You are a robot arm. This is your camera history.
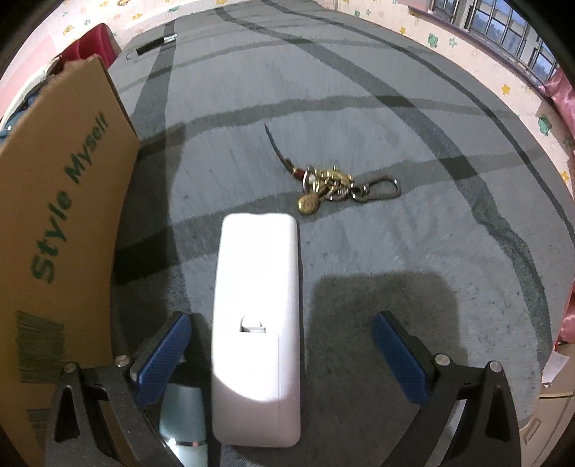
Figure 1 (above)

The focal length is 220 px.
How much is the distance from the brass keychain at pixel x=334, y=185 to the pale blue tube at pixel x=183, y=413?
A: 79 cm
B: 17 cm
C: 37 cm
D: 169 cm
B
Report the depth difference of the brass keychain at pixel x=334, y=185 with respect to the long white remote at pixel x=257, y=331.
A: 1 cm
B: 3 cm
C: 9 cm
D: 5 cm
D
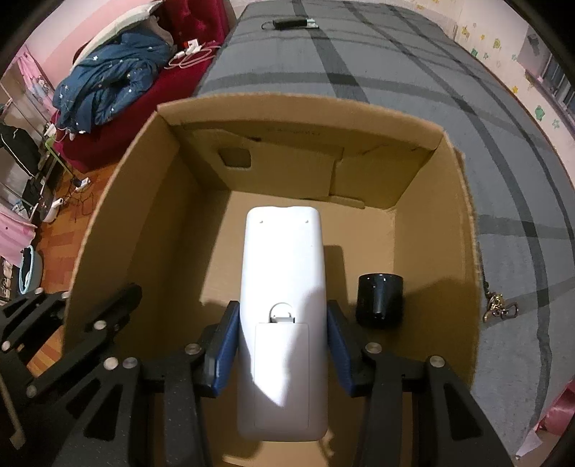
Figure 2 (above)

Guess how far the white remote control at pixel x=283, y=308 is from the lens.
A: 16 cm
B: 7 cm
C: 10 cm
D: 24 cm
C
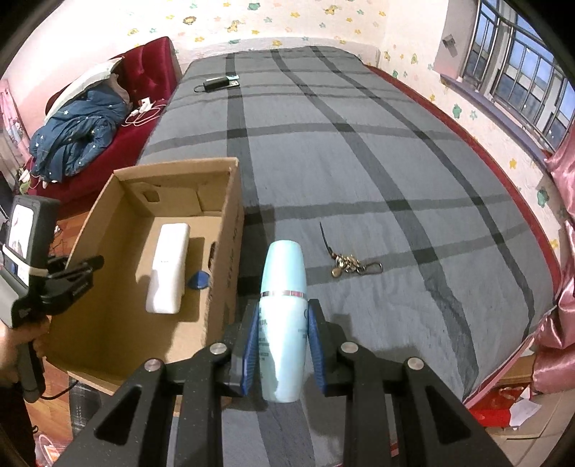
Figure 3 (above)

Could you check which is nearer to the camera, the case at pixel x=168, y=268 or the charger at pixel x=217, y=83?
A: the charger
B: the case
B
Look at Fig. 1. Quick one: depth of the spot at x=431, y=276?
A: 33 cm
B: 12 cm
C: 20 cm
B
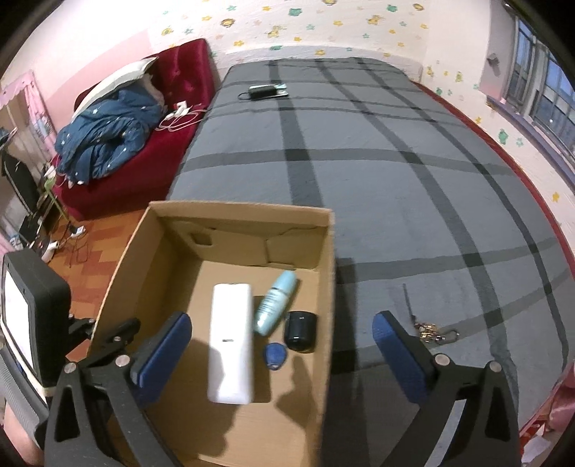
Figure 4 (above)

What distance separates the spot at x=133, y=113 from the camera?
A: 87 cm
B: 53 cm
A
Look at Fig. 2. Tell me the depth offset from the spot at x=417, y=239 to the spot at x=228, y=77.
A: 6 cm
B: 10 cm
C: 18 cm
C
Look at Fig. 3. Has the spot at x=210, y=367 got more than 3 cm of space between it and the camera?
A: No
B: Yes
B
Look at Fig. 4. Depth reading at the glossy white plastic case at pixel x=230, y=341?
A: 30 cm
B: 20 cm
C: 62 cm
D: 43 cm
B
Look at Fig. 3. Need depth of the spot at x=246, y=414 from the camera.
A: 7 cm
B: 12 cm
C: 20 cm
C
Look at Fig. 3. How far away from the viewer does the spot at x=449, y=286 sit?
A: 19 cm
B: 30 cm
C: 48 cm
B
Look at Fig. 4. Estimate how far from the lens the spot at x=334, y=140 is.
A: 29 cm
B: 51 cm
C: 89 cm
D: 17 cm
B
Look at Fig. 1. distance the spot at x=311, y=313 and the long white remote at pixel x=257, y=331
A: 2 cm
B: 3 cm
B
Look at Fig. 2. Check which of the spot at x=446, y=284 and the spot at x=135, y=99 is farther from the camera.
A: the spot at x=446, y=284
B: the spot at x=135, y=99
B
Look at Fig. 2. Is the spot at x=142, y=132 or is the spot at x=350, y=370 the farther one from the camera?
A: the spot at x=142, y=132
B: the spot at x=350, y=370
A
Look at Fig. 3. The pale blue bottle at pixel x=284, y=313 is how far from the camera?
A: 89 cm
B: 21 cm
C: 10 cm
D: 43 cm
C
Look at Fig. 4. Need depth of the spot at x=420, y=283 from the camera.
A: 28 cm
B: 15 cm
A
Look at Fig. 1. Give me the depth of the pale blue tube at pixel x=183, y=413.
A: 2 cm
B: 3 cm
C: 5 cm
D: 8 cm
D
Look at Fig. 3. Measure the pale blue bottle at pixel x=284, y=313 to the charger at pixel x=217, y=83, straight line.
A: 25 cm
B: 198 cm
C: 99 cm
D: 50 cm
C
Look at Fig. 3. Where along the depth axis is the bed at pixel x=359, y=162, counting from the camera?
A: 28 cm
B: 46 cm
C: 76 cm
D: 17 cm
B
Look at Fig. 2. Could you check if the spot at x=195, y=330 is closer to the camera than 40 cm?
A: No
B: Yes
B
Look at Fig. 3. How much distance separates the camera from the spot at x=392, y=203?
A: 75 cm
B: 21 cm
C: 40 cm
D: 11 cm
C
